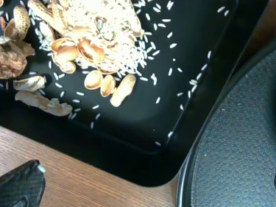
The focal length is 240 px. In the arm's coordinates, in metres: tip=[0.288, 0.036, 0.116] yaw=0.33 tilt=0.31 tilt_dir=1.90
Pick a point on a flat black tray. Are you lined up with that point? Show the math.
Flat black tray: at (205, 42)
Spot straight below the gripper: (160, 104)
Offset right in the image ~ 0.039 m
Offset up in the image ~ 0.054 m
Image right, in the arm's axes = (cos(yaw), sin(yaw)) = (cos(0.33), sin(0.33)) = (0.946, 0.324)
Image up, in the arm's axes = (-sin(yaw), cos(yaw)) = (-0.324, 0.946)
Move = offset right * image right + offset up * image up = 0.039 * (0.946, 0.324) + 0.054 * (-0.324, 0.946) = (0.019, 0.064) m
Goal = tip + move = (0.288, 0.036) + (0.019, 0.064) = (0.307, 0.100) m
Distance to move = sqrt(0.019**2 + 0.064**2) = 0.067 m
Lined up (within 0.02 m)? 0.067 >= 0.02, so no
